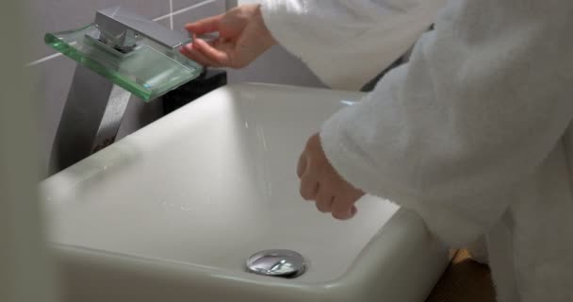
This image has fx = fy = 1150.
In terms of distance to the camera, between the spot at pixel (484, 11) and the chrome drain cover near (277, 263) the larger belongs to the chrome drain cover near (277, 263).
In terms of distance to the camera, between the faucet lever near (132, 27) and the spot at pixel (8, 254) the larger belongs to the faucet lever near (132, 27).
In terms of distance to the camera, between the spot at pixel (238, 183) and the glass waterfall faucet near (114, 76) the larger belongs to the spot at pixel (238, 183).
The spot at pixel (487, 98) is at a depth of 1.14m.
